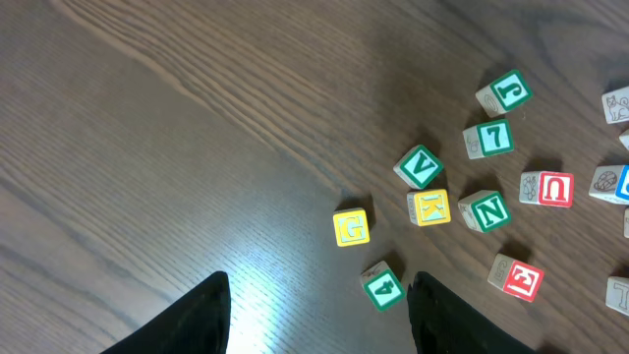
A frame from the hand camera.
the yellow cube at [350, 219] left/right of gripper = Right.
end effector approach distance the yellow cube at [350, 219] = 176 millimetres.
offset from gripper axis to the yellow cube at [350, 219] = Right by 32 millimetres, down by 92 millimetres.
